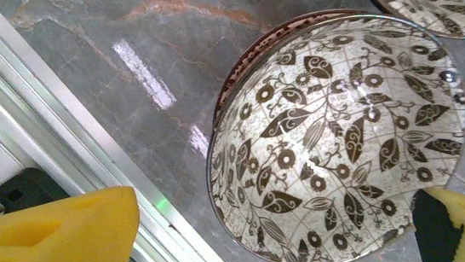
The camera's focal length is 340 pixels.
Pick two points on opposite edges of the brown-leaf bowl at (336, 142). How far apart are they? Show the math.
Real span ≈ 11.4 cm
Edge pixels: (236, 239), (435, 39)
Span in pixels = √((435 - 236)² + (239 - 39)²) = 282 px
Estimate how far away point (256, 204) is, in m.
0.16
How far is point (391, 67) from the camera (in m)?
0.17
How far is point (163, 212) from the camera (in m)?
0.23
